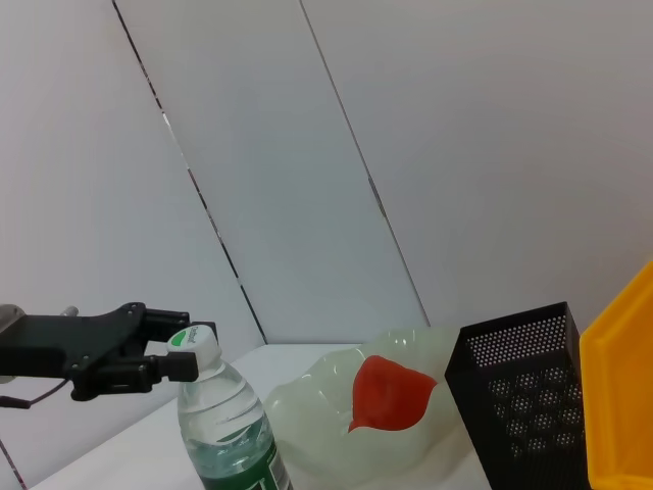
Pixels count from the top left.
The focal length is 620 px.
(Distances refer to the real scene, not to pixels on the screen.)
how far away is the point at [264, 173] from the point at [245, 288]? 25.2 cm.
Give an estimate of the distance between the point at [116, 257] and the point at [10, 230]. 14.2 cm.
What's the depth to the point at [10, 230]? 83.5 cm.
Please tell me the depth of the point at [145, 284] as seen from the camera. 93.0 cm.
